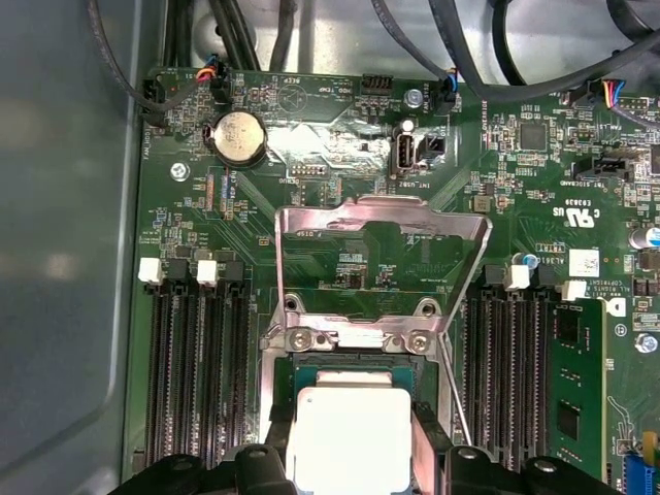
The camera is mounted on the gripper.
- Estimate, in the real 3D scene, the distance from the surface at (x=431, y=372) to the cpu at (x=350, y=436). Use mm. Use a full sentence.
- The direct distance between the surface at (x=431, y=372) and the cpu at (x=350, y=436) works out to 41 mm.
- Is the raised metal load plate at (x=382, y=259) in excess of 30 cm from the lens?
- no
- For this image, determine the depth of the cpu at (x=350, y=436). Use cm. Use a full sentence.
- The cpu at (x=350, y=436) appears at a camera distance of 14.5 cm.
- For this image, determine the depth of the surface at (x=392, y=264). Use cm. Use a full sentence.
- The camera sees the surface at (x=392, y=264) at a depth of 16.6 cm.
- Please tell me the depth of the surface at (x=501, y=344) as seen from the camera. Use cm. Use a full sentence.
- The surface at (x=501, y=344) has a depth from the camera of 16.3 cm.
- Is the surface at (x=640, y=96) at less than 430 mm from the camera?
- yes
